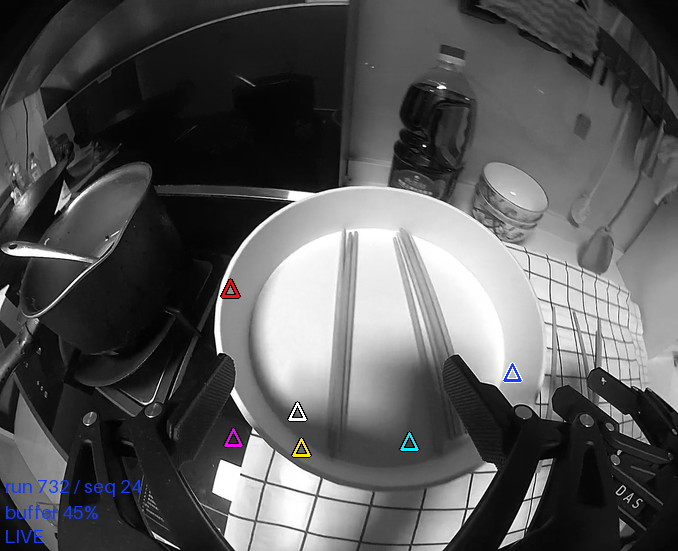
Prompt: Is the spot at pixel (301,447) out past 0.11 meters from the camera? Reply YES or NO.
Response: YES.

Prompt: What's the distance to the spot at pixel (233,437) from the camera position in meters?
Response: Its depth is about 0.189 meters.

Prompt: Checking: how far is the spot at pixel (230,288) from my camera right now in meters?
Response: The camera is 0.201 meters from the spot at pixel (230,288).

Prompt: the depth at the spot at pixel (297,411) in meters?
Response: Roughly 0.193 meters from the viewpoint.

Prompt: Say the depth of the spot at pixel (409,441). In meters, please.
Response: 0.181 meters.

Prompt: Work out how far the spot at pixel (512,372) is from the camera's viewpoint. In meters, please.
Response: About 0.201 meters.

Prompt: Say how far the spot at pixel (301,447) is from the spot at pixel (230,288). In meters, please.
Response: Roughly 0.136 meters in a straight line.

